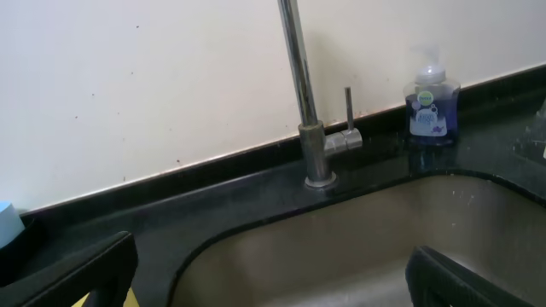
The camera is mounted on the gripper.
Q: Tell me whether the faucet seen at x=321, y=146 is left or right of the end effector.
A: From what I can see, right.
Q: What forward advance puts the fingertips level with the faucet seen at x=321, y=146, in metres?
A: Close to 0.310 metres.
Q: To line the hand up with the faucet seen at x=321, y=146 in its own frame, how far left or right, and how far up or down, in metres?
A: It's 0.068 metres right and 0.110 metres down.
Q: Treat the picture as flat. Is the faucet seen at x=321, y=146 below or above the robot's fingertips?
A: In the picture, the faucet seen at x=321, y=146 is above the robot's fingertips.
